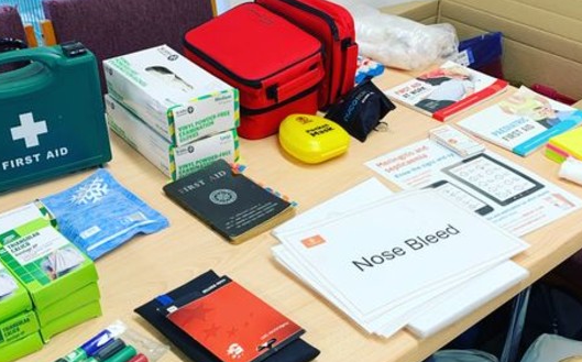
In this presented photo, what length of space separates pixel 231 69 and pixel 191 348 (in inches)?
23.0

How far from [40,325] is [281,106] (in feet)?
2.07

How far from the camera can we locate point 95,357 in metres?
0.79

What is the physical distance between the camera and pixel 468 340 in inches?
60.9

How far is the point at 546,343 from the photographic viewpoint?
54.1 inches

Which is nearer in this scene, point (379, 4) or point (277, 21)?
point (277, 21)

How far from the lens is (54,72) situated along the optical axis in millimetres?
1073

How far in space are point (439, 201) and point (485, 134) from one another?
0.28 m

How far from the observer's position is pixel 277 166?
4.01ft

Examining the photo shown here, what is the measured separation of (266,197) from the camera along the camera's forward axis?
110 cm

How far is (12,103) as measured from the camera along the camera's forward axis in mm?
1050

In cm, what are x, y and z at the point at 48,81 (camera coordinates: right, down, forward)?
(-39, -16, 107)

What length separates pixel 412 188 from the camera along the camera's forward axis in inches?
44.9

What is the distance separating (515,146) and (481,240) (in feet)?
1.08

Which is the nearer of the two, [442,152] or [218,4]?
[442,152]

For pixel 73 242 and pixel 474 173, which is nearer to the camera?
pixel 73 242

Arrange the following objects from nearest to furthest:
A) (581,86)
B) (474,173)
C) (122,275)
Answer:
1. (122,275)
2. (474,173)
3. (581,86)

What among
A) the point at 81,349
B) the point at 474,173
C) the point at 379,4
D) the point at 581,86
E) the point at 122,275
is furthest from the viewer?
the point at 379,4

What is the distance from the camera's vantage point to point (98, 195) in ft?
3.58

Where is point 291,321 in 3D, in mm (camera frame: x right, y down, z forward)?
(0, 183, 872)

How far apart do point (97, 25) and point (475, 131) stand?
2.93 ft

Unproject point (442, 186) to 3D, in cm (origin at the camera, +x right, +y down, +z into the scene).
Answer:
(26, 1, 115)

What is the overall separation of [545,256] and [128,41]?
1.10m
